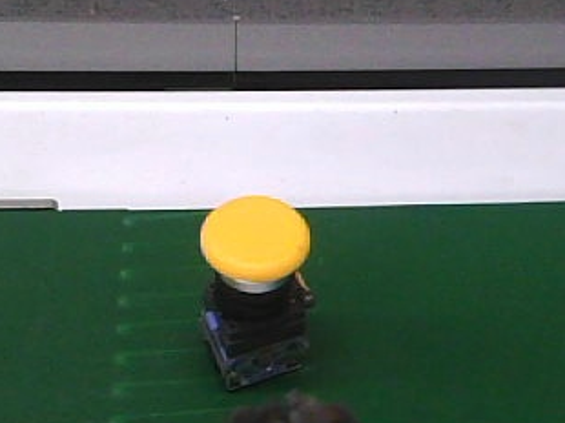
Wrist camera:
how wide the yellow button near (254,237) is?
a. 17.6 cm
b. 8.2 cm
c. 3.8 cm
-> c.
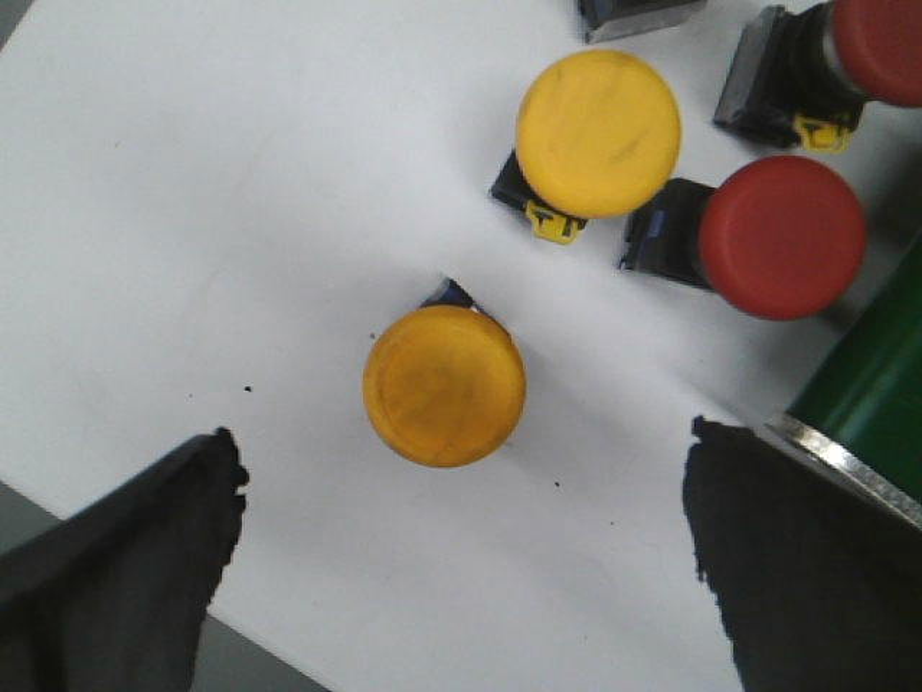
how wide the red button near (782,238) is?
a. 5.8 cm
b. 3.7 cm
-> b.
